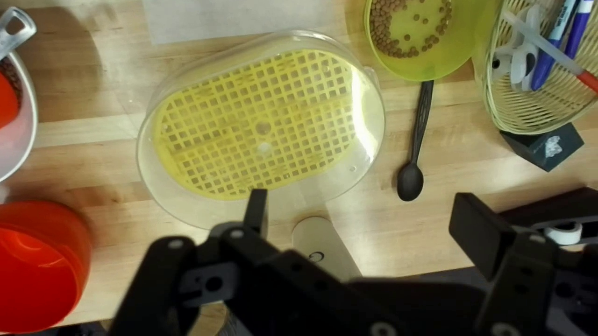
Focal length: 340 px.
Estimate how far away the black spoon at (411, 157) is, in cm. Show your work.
True size ~ 13.0 cm
Endpoints: (407, 201), (418, 95)
Size in the image = sqrt((418 - 407)**2 + (201 - 95)**2) = 107 px
Distance = focal length * true size / size in the image = 340 * 13.0 / 107 = 41.3 cm
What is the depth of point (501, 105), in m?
0.372
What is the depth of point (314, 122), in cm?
37.4
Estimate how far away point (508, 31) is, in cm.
34.8
